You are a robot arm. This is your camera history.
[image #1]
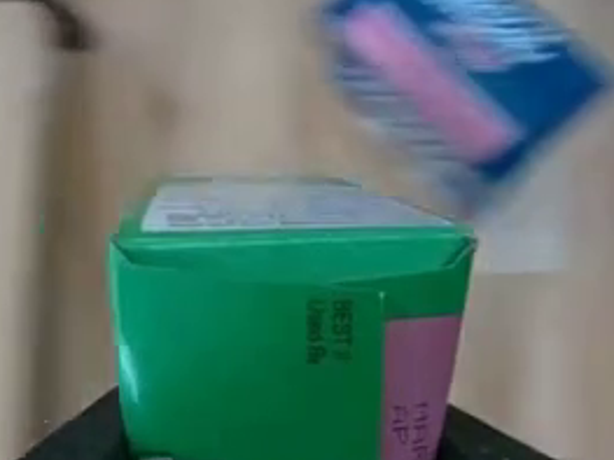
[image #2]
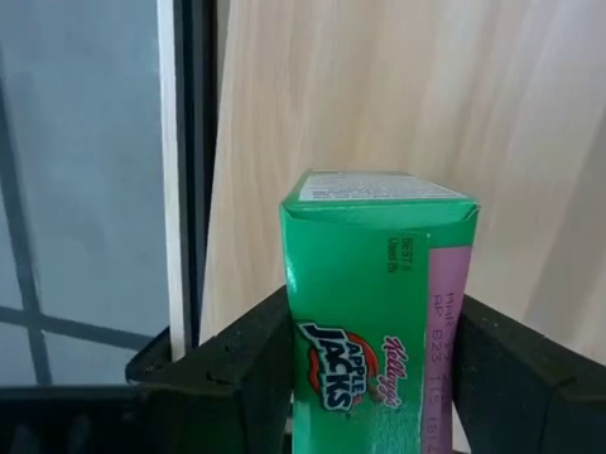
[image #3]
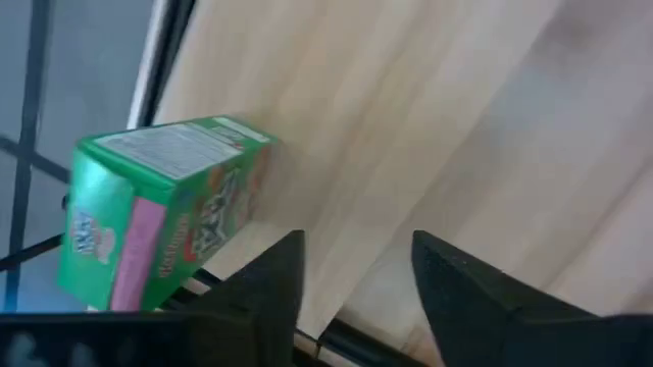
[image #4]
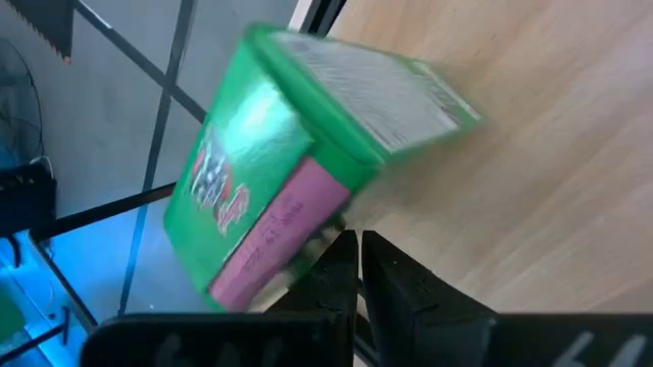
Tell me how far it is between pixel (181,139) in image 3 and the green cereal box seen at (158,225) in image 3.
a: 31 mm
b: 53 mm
b

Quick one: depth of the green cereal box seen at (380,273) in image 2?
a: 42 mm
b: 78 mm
b

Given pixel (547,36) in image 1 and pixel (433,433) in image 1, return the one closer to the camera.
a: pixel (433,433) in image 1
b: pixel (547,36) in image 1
a

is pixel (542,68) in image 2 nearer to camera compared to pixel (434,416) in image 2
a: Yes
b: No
b

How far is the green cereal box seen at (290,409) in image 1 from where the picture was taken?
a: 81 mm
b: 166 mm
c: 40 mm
a

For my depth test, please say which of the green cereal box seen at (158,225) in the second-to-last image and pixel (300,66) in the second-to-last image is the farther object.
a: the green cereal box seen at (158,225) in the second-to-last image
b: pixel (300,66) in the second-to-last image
b

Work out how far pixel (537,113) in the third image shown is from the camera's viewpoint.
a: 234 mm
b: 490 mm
a

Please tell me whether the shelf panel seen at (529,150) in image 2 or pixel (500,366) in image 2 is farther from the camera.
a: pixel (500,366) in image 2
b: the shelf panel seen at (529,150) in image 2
b

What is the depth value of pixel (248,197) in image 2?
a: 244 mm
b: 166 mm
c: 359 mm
a

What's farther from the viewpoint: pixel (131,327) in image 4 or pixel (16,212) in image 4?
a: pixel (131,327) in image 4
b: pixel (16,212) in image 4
b

